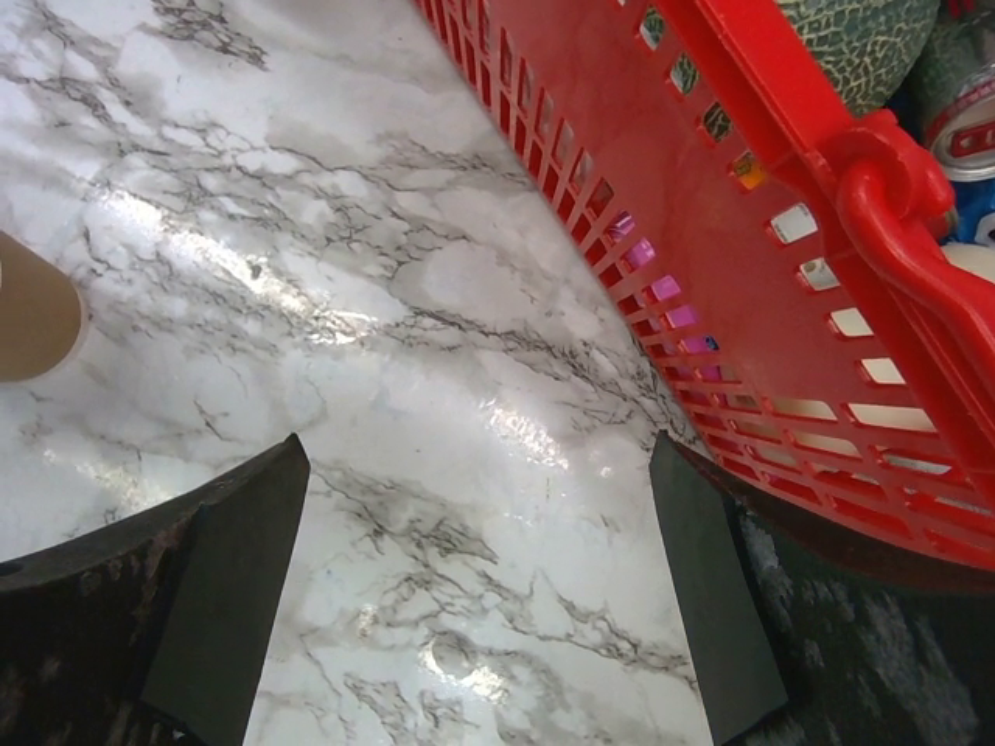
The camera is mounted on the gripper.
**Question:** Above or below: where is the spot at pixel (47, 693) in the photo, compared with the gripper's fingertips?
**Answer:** Below.

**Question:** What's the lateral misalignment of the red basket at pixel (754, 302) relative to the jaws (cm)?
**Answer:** Right by 8.9 centimetres.

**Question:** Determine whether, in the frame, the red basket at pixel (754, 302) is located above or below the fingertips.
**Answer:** Above.

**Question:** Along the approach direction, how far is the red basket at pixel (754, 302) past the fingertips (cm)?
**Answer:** ~6.4 centimetres.

